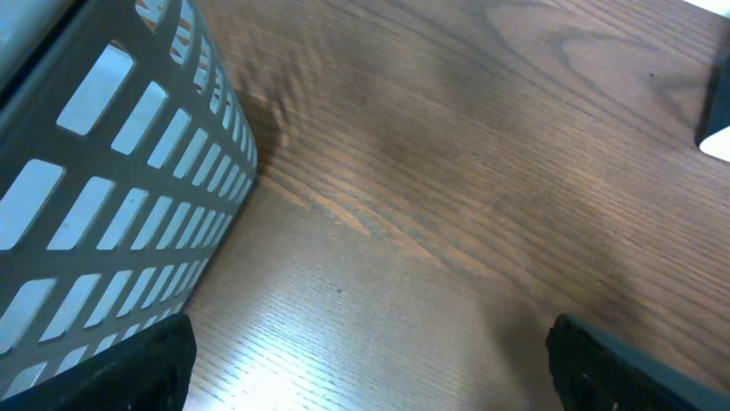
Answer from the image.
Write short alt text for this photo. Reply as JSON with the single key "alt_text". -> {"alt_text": "Grey slotted plastic basket on a brown wood-grain surface, with two dark gripper fingers at the bottom corners"}
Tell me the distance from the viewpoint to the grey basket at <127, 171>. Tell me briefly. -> 13.0 cm or so.
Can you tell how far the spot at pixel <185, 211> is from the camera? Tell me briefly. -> About 19.2 cm from the camera.
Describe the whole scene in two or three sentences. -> A grey plastic basket with rows of rectangular holes stands on a brown wood-grain surface at the left. Two dark gripper fingers reach in from the bottom corners, and part of a black and white object shows at the upper right edge. Light reflects off the surface near the bottom, and nothing is between the fingers.
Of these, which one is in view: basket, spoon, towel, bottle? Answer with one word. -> Basket
